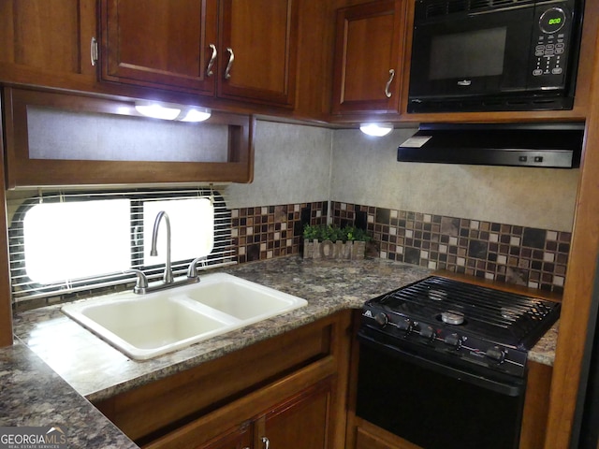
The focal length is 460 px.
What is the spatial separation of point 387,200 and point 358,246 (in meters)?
0.29

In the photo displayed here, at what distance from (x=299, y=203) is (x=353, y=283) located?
660mm

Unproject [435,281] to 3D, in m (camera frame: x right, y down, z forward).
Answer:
(0.62, 0.26, 2.09)

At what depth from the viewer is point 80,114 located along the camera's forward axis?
159 centimetres

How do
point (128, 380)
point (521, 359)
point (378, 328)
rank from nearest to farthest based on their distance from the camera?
point (128, 380), point (521, 359), point (378, 328)

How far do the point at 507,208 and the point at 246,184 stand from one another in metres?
1.20

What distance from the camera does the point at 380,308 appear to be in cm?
173

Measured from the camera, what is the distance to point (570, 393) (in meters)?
1.35

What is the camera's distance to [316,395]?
1750 millimetres

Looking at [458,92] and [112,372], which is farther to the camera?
[458,92]

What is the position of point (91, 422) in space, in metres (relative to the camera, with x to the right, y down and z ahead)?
(-0.42, 0.40, 0.93)

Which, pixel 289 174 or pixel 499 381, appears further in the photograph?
pixel 289 174

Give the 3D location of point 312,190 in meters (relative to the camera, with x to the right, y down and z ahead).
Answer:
(0.07, -0.19, 2.58)

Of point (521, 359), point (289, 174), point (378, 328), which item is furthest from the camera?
point (289, 174)

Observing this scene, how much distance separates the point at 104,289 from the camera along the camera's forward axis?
1.77 meters

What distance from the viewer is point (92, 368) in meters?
1.18

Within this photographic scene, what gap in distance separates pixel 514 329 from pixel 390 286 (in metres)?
0.57

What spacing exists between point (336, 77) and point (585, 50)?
37.8 inches

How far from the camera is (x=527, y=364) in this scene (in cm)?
143

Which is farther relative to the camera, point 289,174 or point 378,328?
point 289,174

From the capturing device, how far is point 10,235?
1.50 metres

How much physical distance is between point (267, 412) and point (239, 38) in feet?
4.28

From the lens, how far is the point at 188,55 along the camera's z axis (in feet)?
4.88
